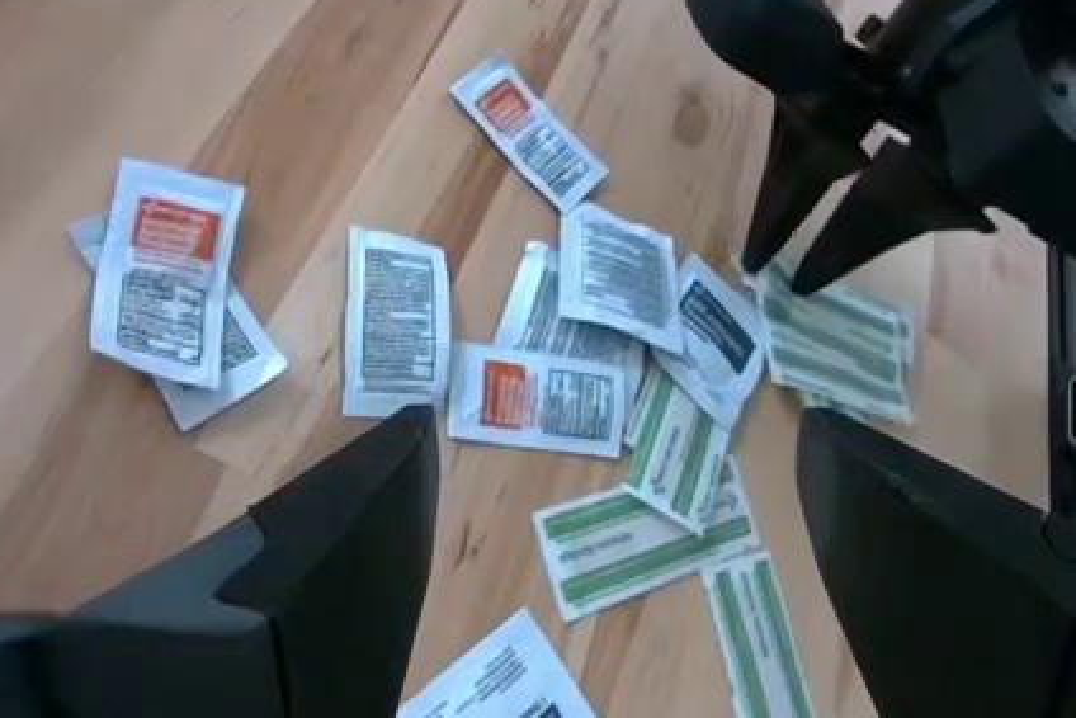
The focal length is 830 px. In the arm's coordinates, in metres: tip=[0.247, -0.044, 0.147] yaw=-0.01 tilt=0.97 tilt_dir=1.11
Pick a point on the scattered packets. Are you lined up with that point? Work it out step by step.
Scattered packets: pixel (496, 353)
Going straight down, the gripper lands at: (305, 600)
Error right in the image ≈ 0.050 m
Error up in the image ≈ 0.082 m
Image right, in the arm's axes = (cos(yaw), sin(yaw)) = (cos(-0.01), sin(-0.01)) = (1.000, -0.010)
Image up, in the arm's axes = (-sin(yaw), cos(yaw)) = (0.010, 1.000)
Move = error right × image right + error up × image up = 0.050 × (1.000, -0.010) + 0.082 × (0.010, 1.000) = (0.051, 0.082) m
Goal = tip + move = (0.247, -0.044) + (0.051, 0.082) = (0.298, 0.038) m
Distance to move = √(0.051² + 0.082²) = 0.097 m
Lined up (within 0.02 m)? 0.097 ≥ 0.02, so no
